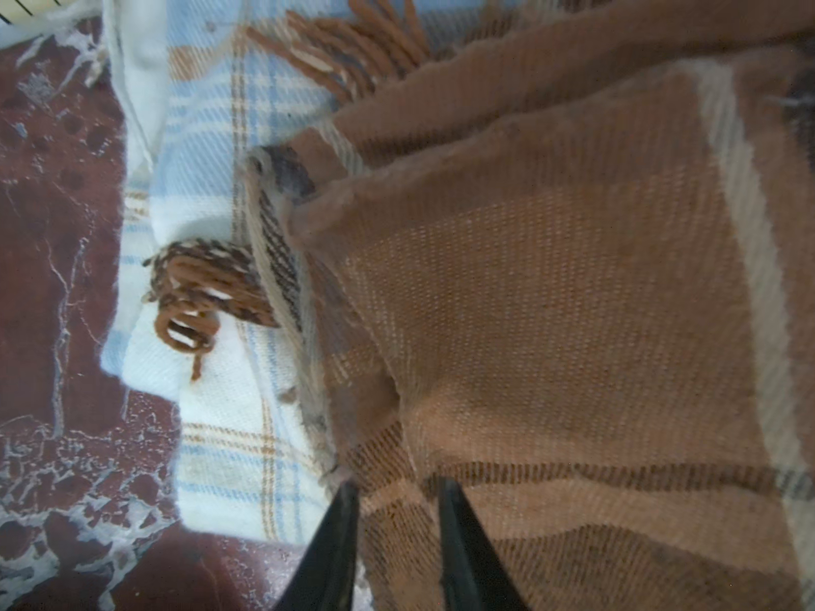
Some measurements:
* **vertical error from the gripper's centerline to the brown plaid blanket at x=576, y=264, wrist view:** 52 millimetres up
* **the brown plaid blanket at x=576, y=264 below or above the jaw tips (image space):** above
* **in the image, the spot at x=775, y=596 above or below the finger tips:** below
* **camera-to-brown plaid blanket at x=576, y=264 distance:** 100 millimetres
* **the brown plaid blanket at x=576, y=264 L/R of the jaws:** right
